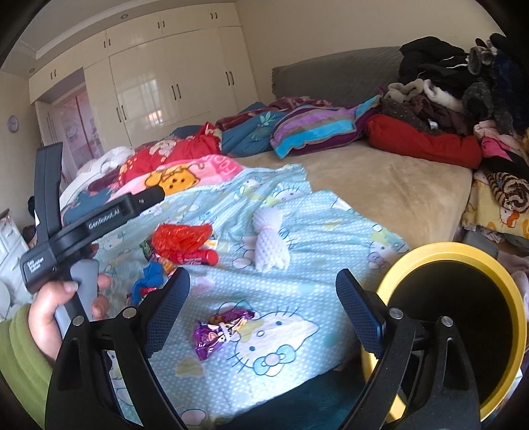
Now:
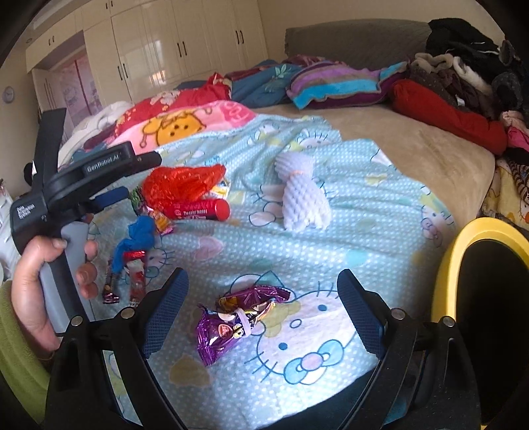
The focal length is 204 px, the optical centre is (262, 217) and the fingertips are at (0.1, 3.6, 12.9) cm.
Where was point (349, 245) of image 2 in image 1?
[301, 280]
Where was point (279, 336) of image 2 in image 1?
[249, 341]
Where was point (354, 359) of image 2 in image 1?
[305, 359]
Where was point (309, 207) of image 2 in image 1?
[271, 255]
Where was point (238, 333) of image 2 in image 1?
[221, 338]
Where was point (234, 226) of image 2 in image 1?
[221, 269]
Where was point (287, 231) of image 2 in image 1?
[258, 271]
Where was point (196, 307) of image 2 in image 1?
[195, 325]
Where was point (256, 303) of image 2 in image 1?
[233, 319]
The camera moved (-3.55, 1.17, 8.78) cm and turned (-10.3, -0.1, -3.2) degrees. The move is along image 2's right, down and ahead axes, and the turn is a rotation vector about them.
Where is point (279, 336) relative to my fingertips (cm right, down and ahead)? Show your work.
Match in image 1: (249, 341)
Lens distortion: too large to triangulate
Estimated depth ≈ 14.1 cm
Right of the camera ≈ 1.3 cm
Down from the camera ≈ 9.4 cm
From the fingertips = (right, down, depth) - fingertips = (1.3, 9.4, 14.1) - (0.1, 3.6, 12.9) = (1.2, 5.8, 1.2) cm
If I closed now, would that point be between the fingertips? no
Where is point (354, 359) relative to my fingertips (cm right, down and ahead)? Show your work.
Match in image 1: (305, 359)
Lens distortion: too large to triangulate
Estimated depth ≈ 12.5 cm
Right of the camera ≈ 7.6 cm
Down from the camera ≈ 11.7 cm
From the fingertips = (right, down, depth) - fingertips = (7.6, 11.7, 12.5) - (0.1, 3.6, 12.9) = (7.5, 8.1, -0.4) cm
If I closed now, would that point be between the fingertips? no
